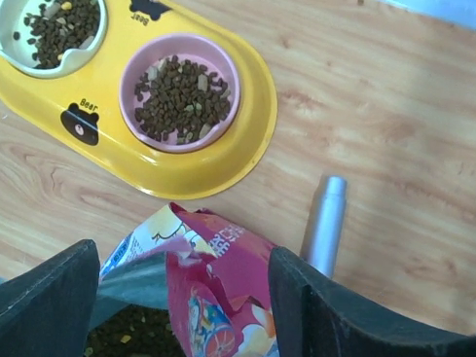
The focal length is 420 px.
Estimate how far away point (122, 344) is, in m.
0.370
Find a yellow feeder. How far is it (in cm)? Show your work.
Pixel: (74, 99)
Endpoints: (88, 158), (169, 1)
Span in the image = √((169 - 88)² + (158 - 1)²) = 177 px
Real span ≈ 20.0 cm
Distance = focal length · real span / span in the image = 420 · 20.0 / 177 = 47.5 cm
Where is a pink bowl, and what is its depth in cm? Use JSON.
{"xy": [192, 47], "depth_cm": 45.4}
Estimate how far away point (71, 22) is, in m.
0.470
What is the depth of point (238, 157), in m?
0.454
